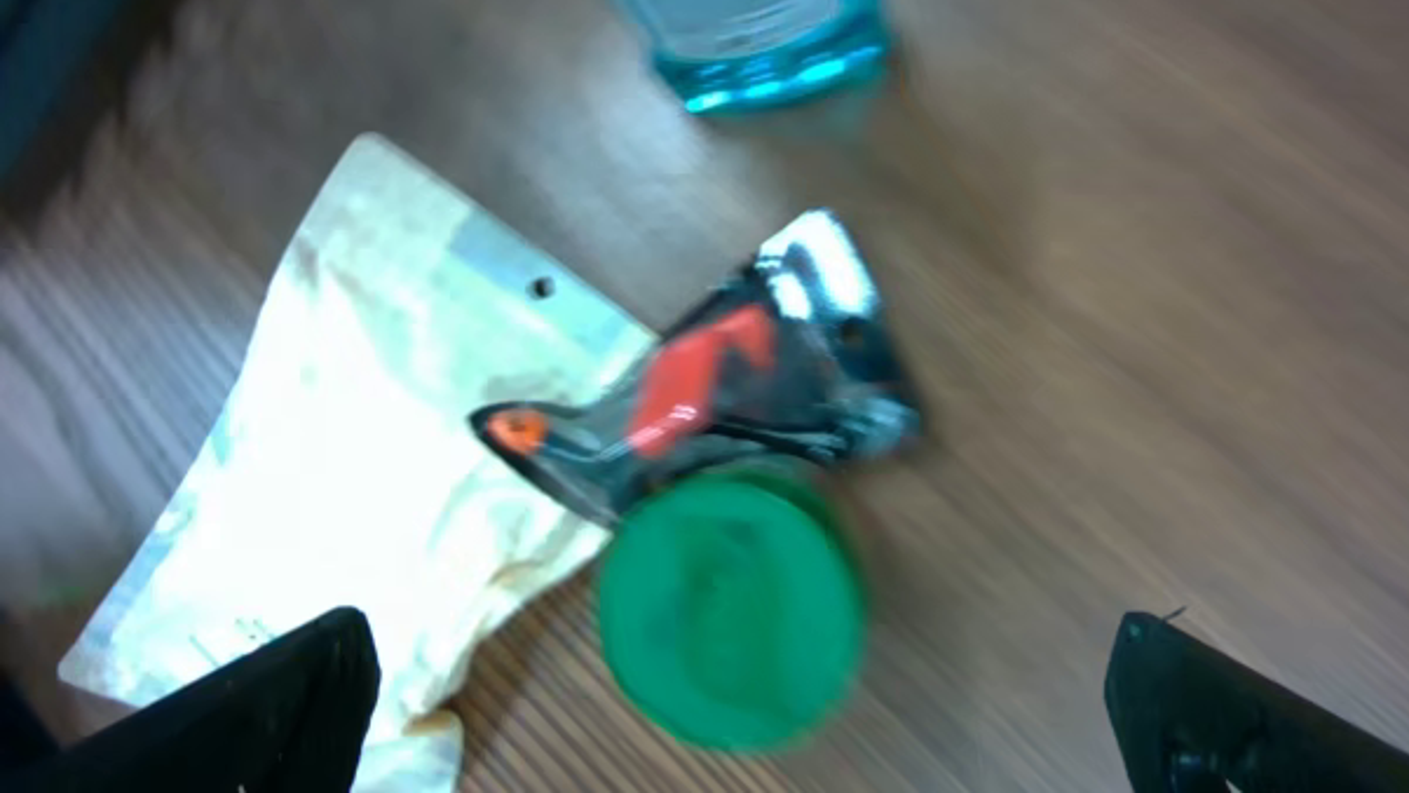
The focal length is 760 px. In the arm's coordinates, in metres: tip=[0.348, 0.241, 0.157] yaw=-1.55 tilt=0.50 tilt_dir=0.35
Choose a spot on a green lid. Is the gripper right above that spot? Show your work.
Green lid: at (732, 597)
Going straight down, the gripper lands at: (806, 532)
Error right in the image ≈ -0.017 m
Error up in the image ≈ -0.017 m
Image right, in the arm's axes = (cos(yaw), sin(yaw)) = (cos(-1.55), sin(-1.55)) = (0.021, -1.000)
Image up, in the arm's axes = (-sin(yaw), cos(yaw)) = (1.000, 0.021)
Move = error right × image right + error up × image up = -0.017 × (0.021, -1.000) + (-0.017) × (1.000, 0.021) = (-0.017, 0.017) m
Goal = tip + move = (0.348, 0.241) + (-0.017, 0.017) = (0.331, 0.258) m
Distance to move = √((-0.017)² + 0.017²) = 0.024 m
Lined up (within 0.02 m)? 0.024 ≥ 0.02, so no
